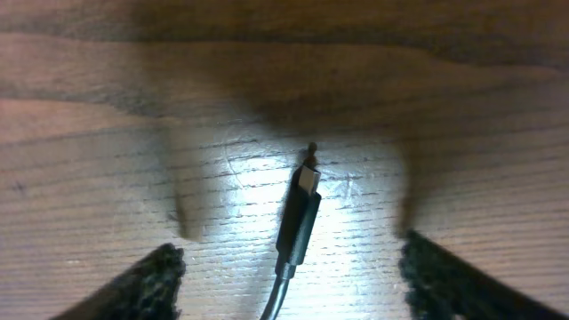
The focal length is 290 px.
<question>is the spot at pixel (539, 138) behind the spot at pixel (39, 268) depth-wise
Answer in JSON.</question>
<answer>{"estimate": false}</answer>
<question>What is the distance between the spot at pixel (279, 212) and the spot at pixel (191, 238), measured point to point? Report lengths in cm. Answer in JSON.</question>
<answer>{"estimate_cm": 3.5}</answer>
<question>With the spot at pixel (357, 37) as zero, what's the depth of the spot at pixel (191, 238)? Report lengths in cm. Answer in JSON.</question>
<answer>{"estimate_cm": 3.3}</answer>
